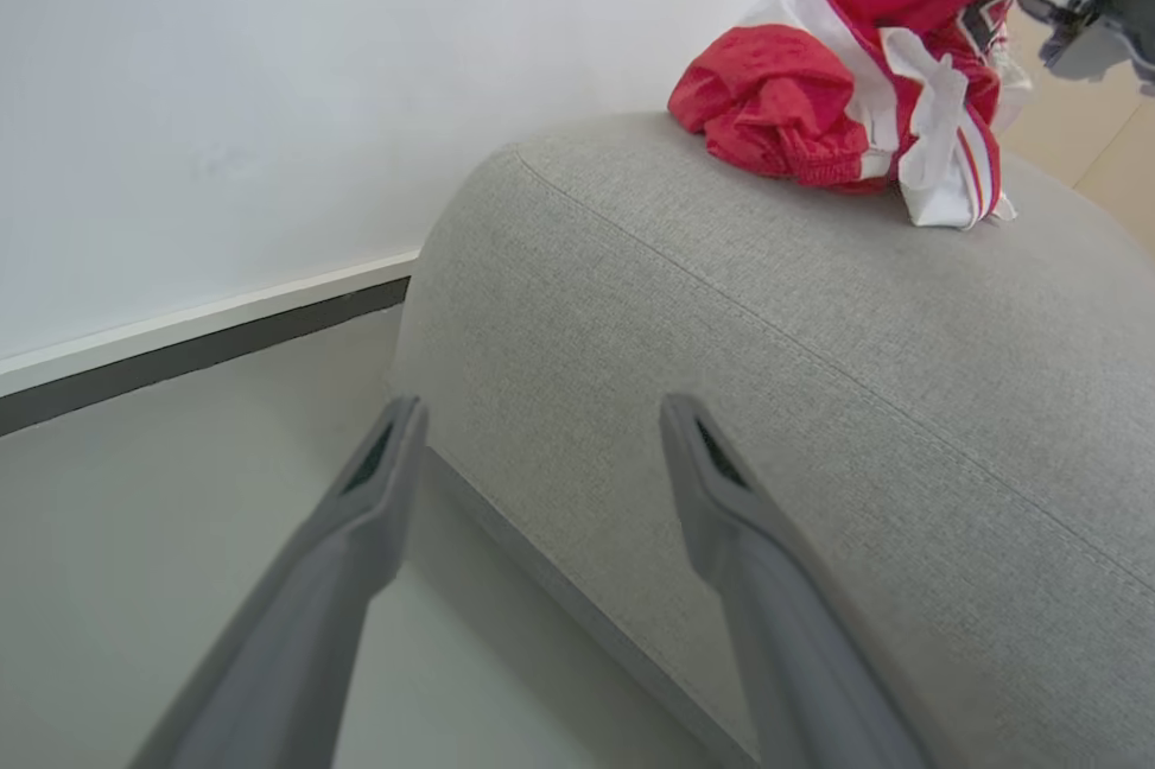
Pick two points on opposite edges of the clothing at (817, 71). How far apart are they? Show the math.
Physical size: about 21.7 cm
Edges: (685, 71), (1019, 71)
Apparent size = 1019 - 685 = 334 px
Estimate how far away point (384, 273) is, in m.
0.70
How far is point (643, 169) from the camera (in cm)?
35.5
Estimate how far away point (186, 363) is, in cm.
56.5
